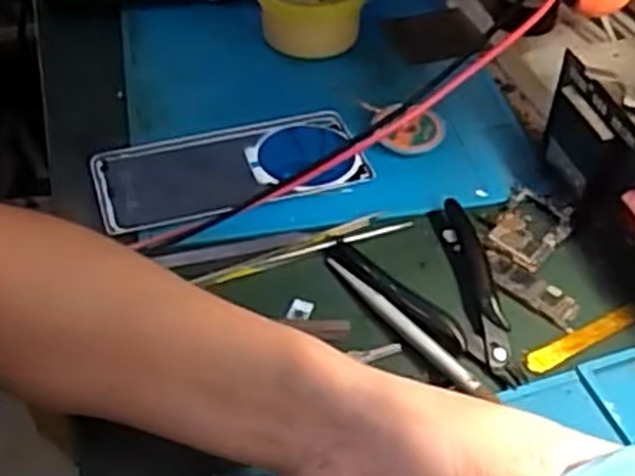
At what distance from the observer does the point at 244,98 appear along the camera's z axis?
58.0 cm

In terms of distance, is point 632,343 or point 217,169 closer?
point 632,343

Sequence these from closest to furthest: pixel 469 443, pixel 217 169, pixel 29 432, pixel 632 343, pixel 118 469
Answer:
pixel 469 443 → pixel 118 469 → pixel 632 343 → pixel 217 169 → pixel 29 432

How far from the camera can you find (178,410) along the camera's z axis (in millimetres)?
350

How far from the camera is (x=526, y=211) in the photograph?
49.8 cm

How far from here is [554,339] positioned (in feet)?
1.426

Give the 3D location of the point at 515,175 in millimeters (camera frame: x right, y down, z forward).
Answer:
(124, -39, 530)

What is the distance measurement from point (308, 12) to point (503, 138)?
0.160 meters

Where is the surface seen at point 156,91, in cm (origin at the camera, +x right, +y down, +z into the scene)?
(-11.0, -10.1, 58.5)

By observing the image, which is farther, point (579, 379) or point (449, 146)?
point (449, 146)

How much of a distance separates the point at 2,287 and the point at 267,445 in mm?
138

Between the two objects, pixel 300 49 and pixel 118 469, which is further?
pixel 300 49

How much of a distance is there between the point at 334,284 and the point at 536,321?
0.353 ft

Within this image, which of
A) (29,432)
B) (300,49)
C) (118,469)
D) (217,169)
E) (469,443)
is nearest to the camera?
(469,443)

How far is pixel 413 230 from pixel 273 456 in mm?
198

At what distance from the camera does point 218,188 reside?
509 millimetres

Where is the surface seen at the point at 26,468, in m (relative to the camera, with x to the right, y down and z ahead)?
(-0.421, 0.333, 1.231)

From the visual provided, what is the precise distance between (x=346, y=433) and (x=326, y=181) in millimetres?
232

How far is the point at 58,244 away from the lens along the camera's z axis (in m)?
0.387

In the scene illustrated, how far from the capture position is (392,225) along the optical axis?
0.490 meters

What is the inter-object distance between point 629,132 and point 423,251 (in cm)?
12.6

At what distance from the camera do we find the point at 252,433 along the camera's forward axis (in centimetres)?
33.1

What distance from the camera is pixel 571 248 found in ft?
1.576
